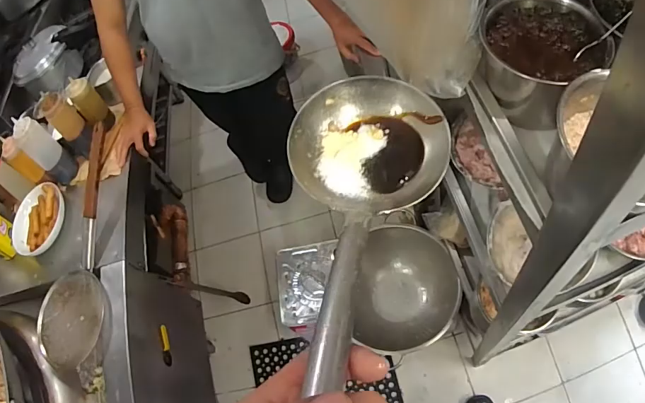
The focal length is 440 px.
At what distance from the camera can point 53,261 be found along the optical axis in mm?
936

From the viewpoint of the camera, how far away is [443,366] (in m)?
1.33

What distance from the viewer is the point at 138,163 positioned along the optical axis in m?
1.04

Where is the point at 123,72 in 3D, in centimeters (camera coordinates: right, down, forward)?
(-51.7, -31.3, 99.2)

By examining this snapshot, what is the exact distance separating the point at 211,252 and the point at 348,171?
1.44 metres

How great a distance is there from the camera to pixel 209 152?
197.1 centimetres

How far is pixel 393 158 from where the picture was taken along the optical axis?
0.37 metres

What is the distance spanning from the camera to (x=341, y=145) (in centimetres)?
38.0

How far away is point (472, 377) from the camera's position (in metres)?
1.29

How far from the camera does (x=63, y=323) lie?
2.810 feet

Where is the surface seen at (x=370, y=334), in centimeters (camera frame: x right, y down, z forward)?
(10.7, 31.8, 100.3)

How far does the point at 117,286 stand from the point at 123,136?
1.275 ft

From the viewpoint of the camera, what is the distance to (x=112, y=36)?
955 millimetres

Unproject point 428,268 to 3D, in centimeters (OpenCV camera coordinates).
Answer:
(26.4, 17.0, 106.6)
